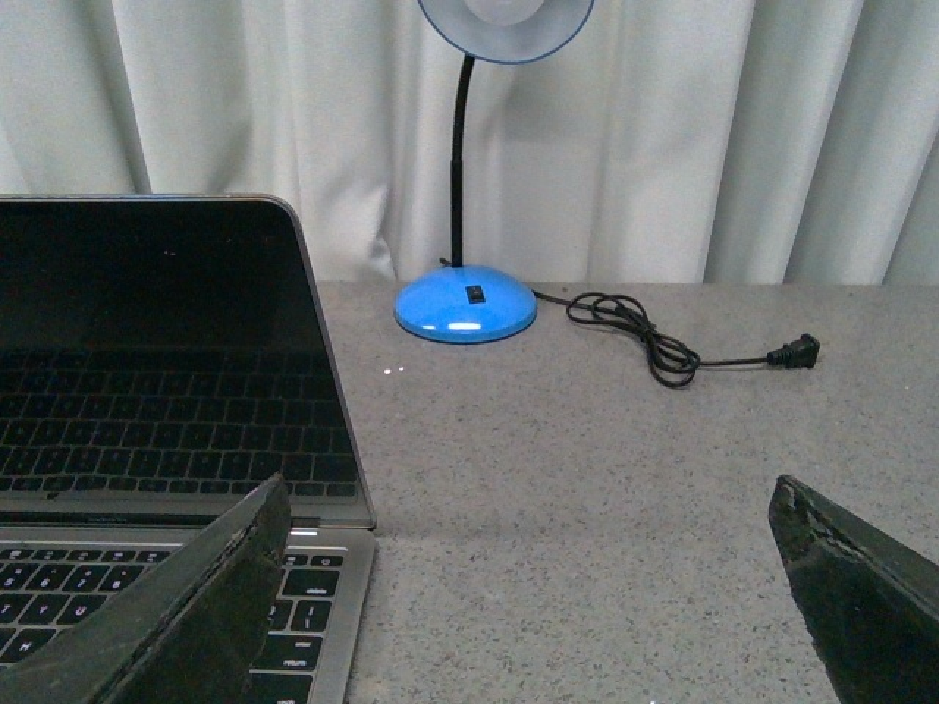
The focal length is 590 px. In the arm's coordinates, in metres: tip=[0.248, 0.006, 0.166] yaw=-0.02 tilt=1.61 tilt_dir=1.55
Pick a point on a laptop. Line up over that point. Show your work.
Laptop: at (151, 426)
Spot straight below the gripper: below the picture
Gap right in the picture ~ -0.166 m
Gap up in the picture ~ 0.155 m
Picture right, in the arm's axes = (cos(yaw), sin(yaw)) = (cos(-0.02), sin(-0.02)) = (1.000, -0.020)
Picture up, in the arm's axes = (-sin(yaw), cos(yaw)) = (0.020, 1.000)
Move = gap right * picture right + gap up * picture up = -0.166 * (1.000, -0.020) + 0.155 * (0.020, 1.000) = (-0.163, 0.158) m
Target = tip + move = (0.248, 0.006) + (-0.163, 0.158) = (0.085, 0.164) m
Distance to move = sqrt((-0.163)**2 + 0.158**2) = 0.227 m
Lined up to begin with (within 0.02 m)? 0.227 >= 0.02, so no
